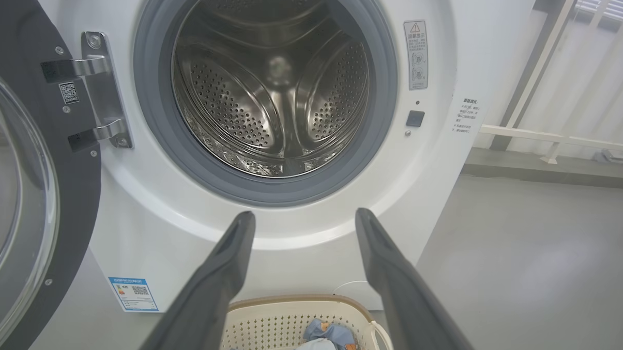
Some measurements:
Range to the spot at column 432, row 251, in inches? 30.2
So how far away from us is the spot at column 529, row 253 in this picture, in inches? 31.2
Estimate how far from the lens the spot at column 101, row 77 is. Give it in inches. 10.5
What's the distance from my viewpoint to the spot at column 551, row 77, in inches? 43.7
